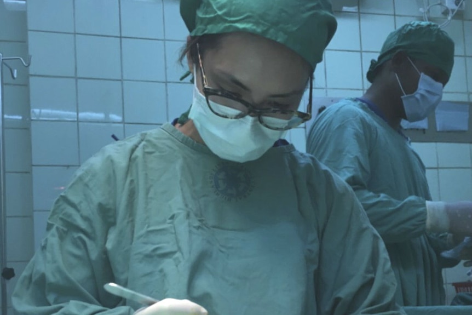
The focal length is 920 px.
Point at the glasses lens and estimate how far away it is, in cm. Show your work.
Pixel: (281, 121)
Endpoints: (262, 121), (303, 121)
Apparent size = 303 - 262 = 41 px
True size ~ 5.6 cm
Distance from the camera = focal length * true size / apparent size = 920 * 5.6 / 41 = 125.7 cm
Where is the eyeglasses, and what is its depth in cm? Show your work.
Pixel: (246, 108)
Endpoints: (203, 92), (308, 120)
Apparent size = sqrt((308 - 203)**2 + (120 - 92)**2) = 109 px
True size ~ 14.7 cm
Distance from the camera = focal length * true size / apparent size = 920 * 14.7 / 109 = 124.1 cm
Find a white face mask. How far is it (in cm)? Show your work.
Pixel: (232, 131)
Endpoints: (189, 113), (269, 148)
Apparent size = sqrt((269 - 189)**2 + (148 - 113)**2) = 87 px
True size ~ 11.9 cm
Distance from the camera = focal length * true size / apparent size = 920 * 11.9 / 87 = 125.8 cm
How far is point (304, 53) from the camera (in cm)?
123.7
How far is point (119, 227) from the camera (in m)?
1.18
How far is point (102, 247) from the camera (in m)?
1.16
